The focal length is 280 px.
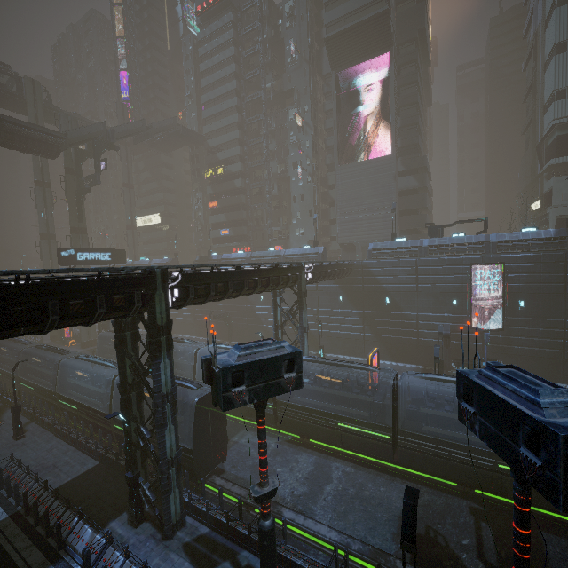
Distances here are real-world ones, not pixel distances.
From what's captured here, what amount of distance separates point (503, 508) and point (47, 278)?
22.6m

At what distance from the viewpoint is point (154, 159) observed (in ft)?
227

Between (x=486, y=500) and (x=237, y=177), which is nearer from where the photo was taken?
(x=486, y=500)

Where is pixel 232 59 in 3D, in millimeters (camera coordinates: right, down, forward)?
(-9557, -41968, 53188)

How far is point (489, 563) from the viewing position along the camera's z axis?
1209 centimetres

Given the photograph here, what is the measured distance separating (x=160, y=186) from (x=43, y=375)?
51937 mm

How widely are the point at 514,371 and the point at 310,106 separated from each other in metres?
54.0

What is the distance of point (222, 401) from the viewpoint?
7664 mm

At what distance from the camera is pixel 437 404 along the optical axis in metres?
16.9

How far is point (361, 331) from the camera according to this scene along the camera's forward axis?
114ft

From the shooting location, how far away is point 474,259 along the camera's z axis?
28391mm

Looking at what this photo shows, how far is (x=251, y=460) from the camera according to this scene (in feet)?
62.9

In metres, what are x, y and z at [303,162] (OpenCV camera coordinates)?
(3.40, -21.57, 50.56)

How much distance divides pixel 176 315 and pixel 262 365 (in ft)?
158

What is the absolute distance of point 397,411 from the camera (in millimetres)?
18125

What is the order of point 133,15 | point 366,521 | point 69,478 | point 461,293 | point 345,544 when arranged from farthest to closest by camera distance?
1. point 133,15
2. point 461,293
3. point 69,478
4. point 366,521
5. point 345,544

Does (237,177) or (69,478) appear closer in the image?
(69,478)

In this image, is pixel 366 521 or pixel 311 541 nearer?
pixel 311 541

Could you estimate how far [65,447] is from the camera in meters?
19.7

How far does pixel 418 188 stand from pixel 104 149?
47650 millimetres

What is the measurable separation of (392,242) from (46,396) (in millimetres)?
37508

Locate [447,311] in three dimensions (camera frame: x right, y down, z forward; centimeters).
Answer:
(1738, 297, 3014)

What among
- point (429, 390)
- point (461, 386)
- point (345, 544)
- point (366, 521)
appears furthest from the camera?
point (429, 390)
